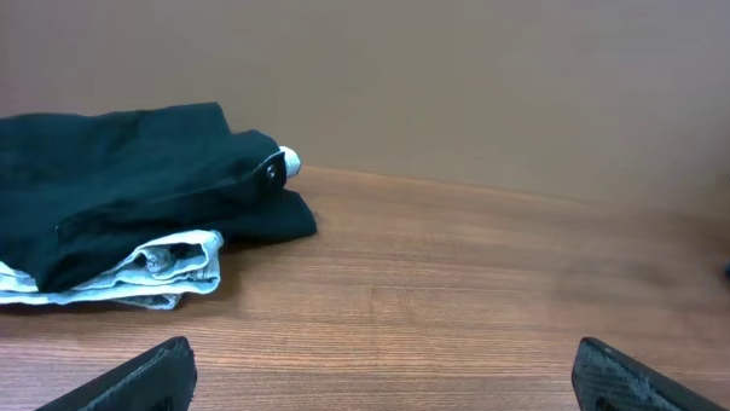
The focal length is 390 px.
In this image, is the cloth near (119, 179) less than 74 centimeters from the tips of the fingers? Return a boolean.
true

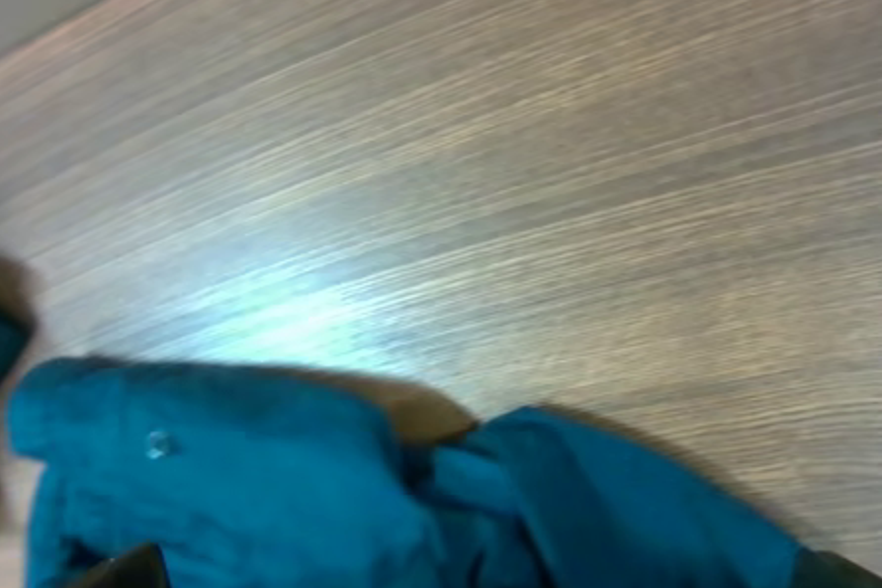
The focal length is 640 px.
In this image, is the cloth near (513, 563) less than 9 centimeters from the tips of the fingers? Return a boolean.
false

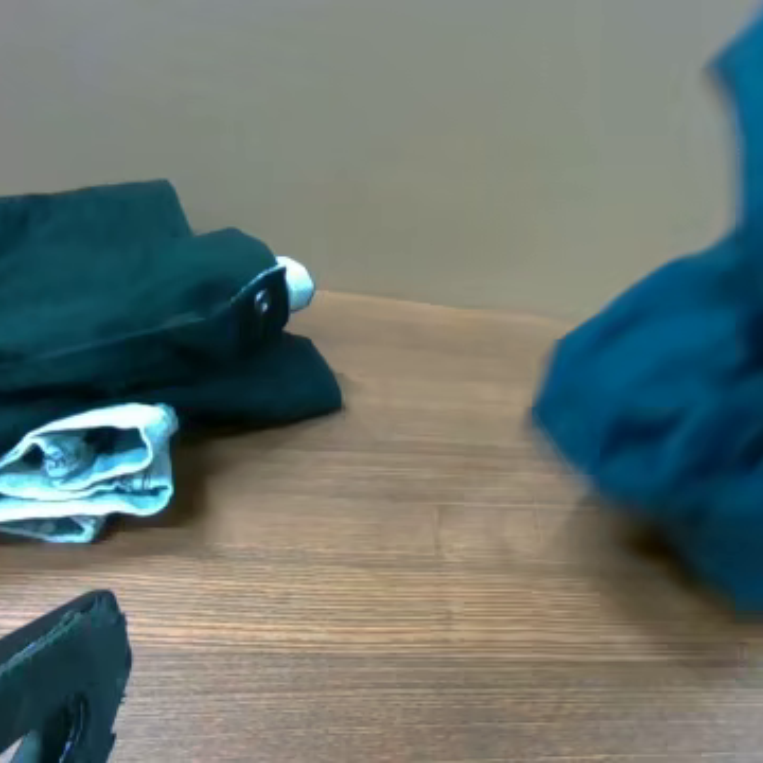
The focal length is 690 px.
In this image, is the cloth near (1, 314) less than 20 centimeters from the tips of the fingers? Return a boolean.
false

